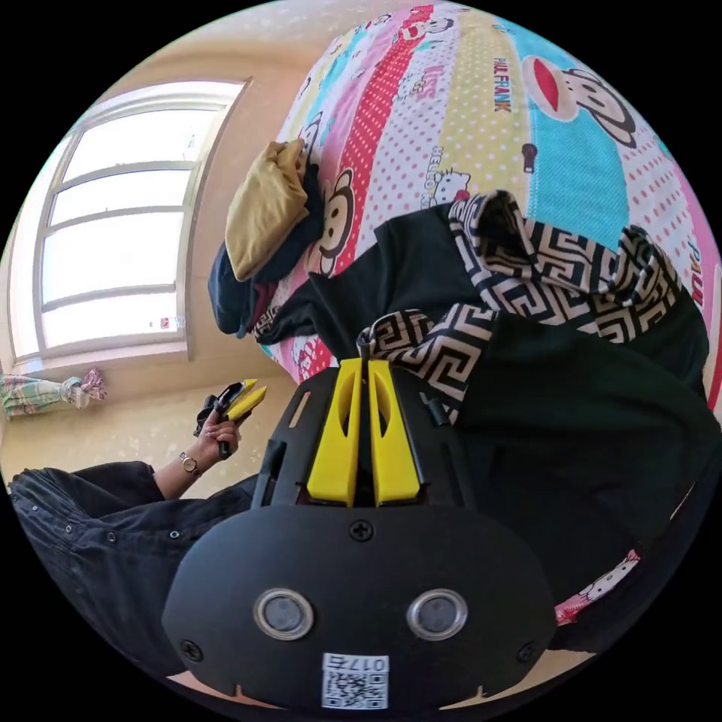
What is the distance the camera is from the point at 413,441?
0.07 m

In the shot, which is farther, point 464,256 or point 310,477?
point 464,256

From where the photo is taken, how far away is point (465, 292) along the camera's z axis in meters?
0.18

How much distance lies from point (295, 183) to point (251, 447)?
4.086 ft

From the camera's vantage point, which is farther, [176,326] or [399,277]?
[176,326]

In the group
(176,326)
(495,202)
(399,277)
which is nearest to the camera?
(495,202)

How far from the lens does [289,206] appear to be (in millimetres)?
298

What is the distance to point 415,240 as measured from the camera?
0.705 feet

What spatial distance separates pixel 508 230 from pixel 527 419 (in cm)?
15.5

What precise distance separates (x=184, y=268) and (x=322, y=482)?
4.860ft

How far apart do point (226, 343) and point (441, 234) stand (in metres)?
1.56

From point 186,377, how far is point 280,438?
1.69 metres

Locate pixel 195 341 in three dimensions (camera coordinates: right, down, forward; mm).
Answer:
(-1133, -174, 1161)

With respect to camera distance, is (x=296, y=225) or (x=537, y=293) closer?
(x=537, y=293)

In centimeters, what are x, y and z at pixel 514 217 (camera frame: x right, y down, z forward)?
(11.4, -11.1, 10.8)

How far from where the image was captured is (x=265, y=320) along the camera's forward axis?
0.54 metres

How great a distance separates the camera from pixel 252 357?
152.3 centimetres

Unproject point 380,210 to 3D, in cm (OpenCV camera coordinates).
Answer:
(2.6, -22.4, 25.2)

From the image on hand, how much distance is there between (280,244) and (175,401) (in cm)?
145.2

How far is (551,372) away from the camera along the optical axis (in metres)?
0.12

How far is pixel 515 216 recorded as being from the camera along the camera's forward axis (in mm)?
107

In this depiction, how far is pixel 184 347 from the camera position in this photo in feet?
3.82

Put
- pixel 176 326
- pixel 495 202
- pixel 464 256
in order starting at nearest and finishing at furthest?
pixel 495 202 < pixel 464 256 < pixel 176 326
